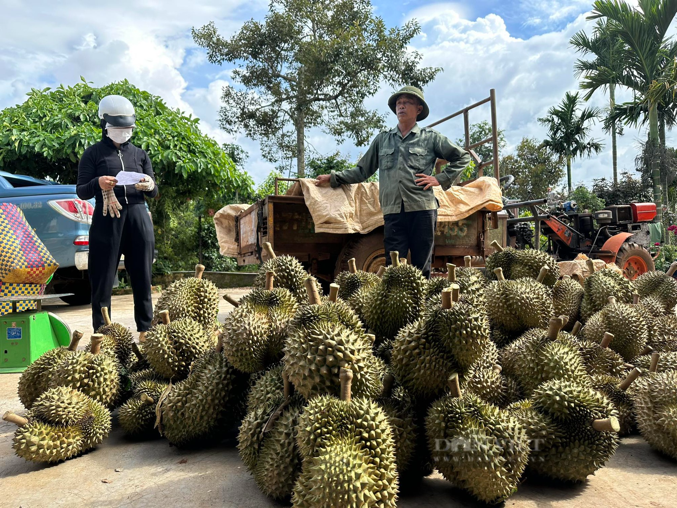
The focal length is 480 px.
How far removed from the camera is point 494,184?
268 inches

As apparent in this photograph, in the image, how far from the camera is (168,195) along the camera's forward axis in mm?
13656

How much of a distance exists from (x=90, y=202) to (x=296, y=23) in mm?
14751

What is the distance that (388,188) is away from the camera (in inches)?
191

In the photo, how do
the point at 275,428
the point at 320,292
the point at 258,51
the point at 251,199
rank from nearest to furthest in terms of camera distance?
the point at 275,428
the point at 320,292
the point at 251,199
the point at 258,51

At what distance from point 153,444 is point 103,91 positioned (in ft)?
42.2

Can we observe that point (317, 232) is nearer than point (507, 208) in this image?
Yes

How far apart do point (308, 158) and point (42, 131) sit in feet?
37.5

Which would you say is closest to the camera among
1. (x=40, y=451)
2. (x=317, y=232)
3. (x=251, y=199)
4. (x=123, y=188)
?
(x=40, y=451)

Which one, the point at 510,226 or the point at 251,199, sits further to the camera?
the point at 251,199

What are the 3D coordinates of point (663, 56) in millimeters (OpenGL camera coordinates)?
(13867, 8430, -20297)

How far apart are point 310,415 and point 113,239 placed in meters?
3.34

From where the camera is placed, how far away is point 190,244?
16312 mm

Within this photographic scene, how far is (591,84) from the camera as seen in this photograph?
2225 centimetres

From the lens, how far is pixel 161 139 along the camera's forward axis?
1227 cm

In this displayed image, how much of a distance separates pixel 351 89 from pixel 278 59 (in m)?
3.59

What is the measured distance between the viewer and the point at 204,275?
1368cm

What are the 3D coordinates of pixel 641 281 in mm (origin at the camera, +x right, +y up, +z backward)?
(2389, -220, -3754)

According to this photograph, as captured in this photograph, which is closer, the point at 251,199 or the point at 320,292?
the point at 320,292

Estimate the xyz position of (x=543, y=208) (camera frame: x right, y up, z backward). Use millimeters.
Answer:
(4615, 1017, -10727)

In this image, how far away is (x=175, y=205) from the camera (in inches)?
570

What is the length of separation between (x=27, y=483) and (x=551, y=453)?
2232mm

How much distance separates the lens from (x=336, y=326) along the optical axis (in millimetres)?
1858
